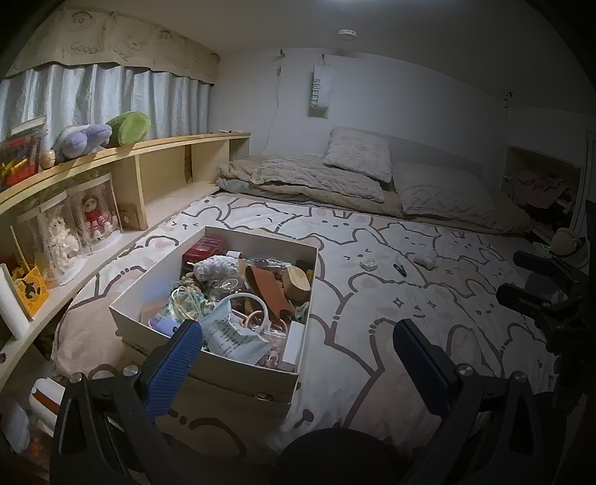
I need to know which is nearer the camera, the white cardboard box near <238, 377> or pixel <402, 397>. Looks like the white cardboard box near <238, 377>.
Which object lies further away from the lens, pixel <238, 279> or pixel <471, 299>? Pixel <471, 299> sits farther back.
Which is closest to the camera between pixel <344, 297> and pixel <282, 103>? Pretty sure it's pixel <344, 297>.
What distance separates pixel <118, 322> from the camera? Somewhere near 23.5 centimeters.
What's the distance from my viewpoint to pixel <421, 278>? That's 60.5 centimeters.
